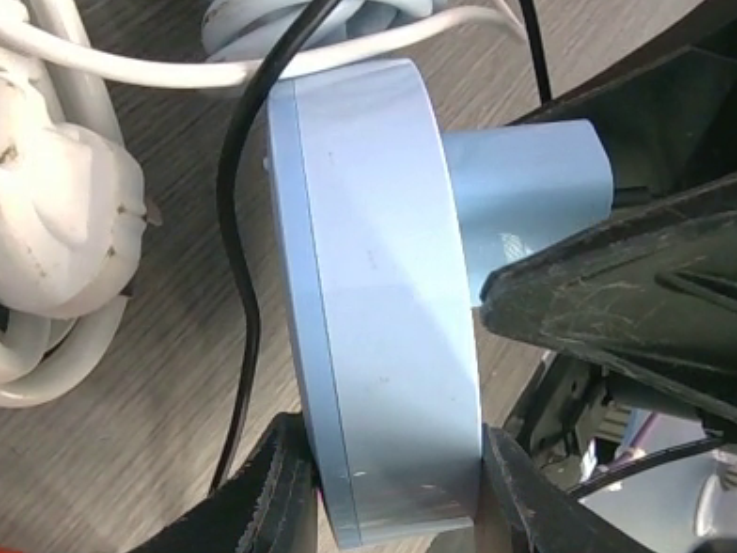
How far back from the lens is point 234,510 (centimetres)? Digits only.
9.3
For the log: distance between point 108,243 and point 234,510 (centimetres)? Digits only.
5.7
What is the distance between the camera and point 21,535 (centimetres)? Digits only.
16.4
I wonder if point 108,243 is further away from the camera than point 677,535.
No.
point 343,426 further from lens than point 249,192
No.
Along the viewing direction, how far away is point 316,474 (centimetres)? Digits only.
11.8
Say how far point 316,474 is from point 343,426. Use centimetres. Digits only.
1.0
